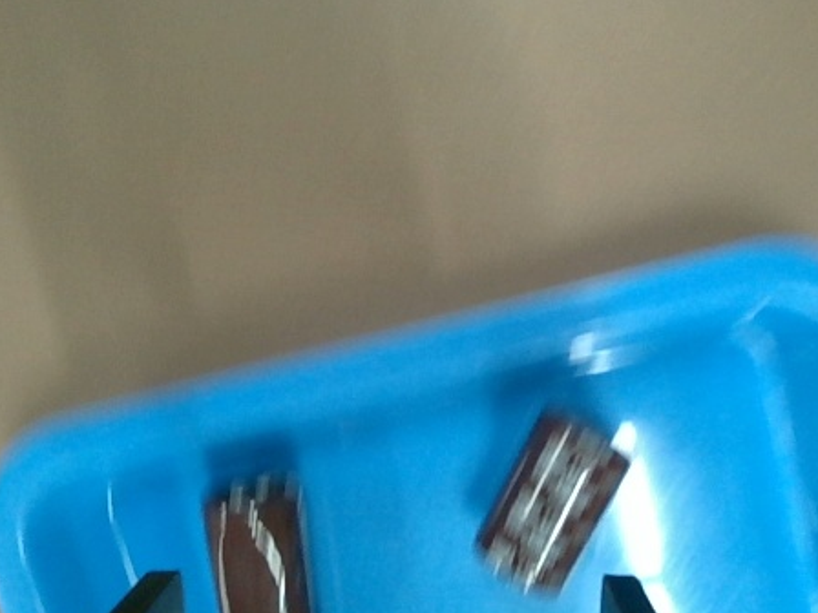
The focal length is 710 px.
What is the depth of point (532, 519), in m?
0.191
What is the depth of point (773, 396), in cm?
21.1
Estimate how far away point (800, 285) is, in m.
0.181
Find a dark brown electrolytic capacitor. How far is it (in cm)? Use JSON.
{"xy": [566, 477], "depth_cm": 19.0}
